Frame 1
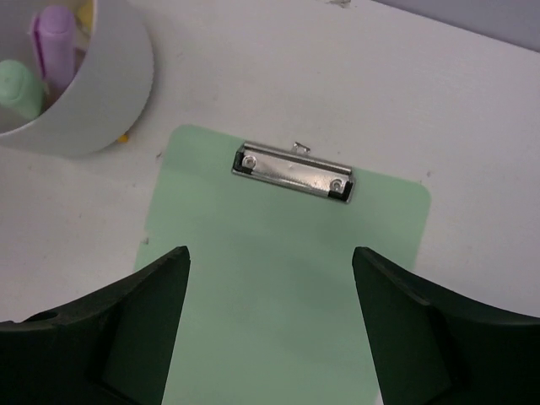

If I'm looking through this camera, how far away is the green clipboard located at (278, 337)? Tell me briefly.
27 cm, roughly.
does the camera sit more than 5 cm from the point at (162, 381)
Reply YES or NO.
YES
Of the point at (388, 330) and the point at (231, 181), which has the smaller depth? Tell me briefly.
The point at (388, 330), I think.
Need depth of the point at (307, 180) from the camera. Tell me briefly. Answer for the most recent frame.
Approximately 27 cm.
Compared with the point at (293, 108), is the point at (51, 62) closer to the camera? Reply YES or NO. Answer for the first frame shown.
YES
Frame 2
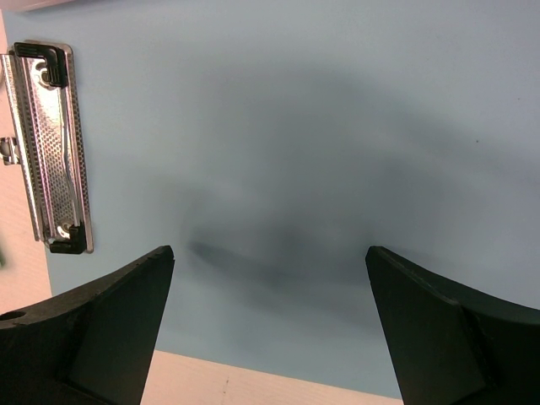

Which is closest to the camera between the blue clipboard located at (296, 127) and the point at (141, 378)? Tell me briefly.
That would be the point at (141, 378).
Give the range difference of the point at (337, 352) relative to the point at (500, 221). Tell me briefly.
The point at (337, 352) is 4 cm farther back.
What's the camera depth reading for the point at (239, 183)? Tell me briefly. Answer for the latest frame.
Close to 15 cm.
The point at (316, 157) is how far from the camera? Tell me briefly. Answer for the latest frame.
Approximately 14 cm.
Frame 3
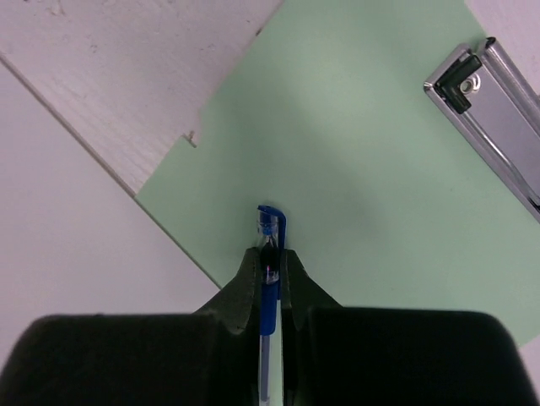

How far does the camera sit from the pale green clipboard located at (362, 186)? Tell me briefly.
About 14 cm from the camera.
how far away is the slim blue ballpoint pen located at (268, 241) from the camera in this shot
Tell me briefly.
Somewhere near 14 cm.
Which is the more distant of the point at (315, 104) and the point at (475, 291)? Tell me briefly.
The point at (475, 291) lies farther out.
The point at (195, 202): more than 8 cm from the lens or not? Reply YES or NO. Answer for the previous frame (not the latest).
YES
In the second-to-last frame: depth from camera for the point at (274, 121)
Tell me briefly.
14 cm or so.
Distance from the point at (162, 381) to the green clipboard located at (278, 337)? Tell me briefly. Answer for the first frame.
Just about 16 cm.
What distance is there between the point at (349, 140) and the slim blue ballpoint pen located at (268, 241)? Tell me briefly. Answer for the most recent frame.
Looks like 5 cm.
